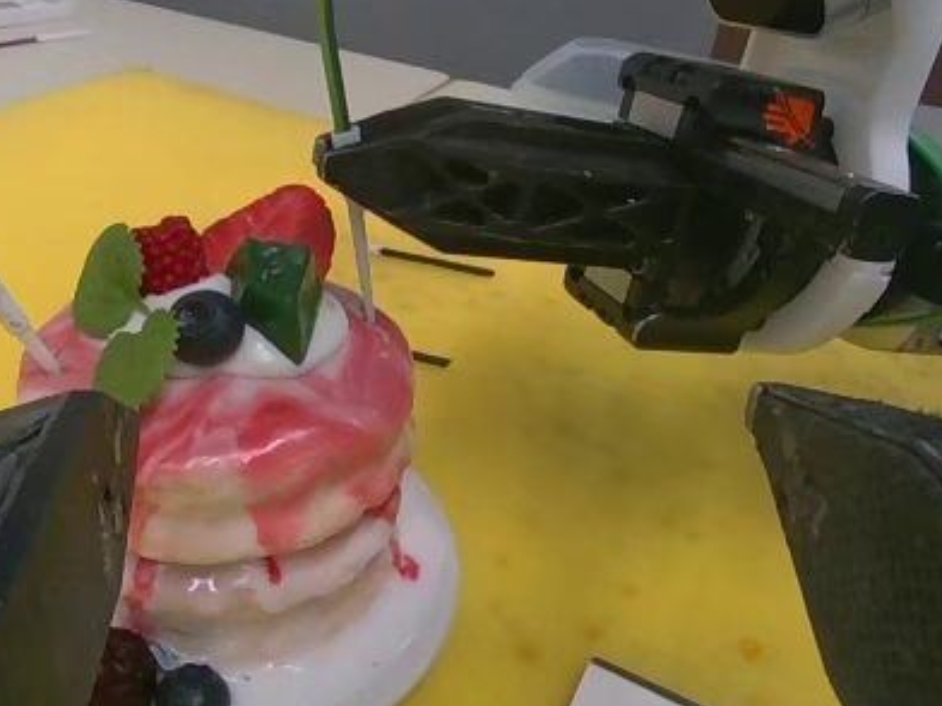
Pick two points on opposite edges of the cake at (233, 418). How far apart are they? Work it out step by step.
Actual span ~ 8.9 cm
Opposite edges: (150, 226), (329, 636)
Span in pixels = sqrt((329 - 150)**2 + (636 - 226)**2) = 447 px
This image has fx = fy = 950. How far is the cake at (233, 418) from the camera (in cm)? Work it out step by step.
Depth = focal length * actual span / span in pixels = 950 * 8.9 / 447 = 18.9 cm
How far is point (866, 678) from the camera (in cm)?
8.0
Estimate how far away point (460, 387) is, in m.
0.30
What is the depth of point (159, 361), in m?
0.16
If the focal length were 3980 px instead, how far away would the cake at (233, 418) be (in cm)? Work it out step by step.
Depth = focal length * actual span / span in pixels = 3980 * 8.9 / 447 = 79.2 cm
